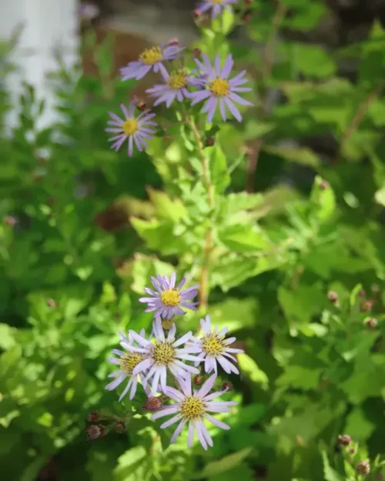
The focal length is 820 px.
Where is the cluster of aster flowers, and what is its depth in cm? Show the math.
Location: (176, 362)
Edges: (152, 278), (205, 449)
Apparent span = √((205 - 152)² + (449 - 278)²) = 179 px
True span ≈ 5.7 cm
Distance = focal length · true span / apparent span = 820 · 5.7 / 179 = 26.1 cm
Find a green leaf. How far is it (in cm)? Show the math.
Location: (222, 464)
Edges: (191, 479), (252, 450)
Apparent span = √((252 - 191)² + (479 - 450)²) = 68 px
True span ≈ 2.6 cm
Distance = focal length · true span / apparent span = 820 · 2.6 / 68 = 31.4 cm
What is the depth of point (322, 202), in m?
0.376
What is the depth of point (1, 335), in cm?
35.6
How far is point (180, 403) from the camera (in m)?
0.260
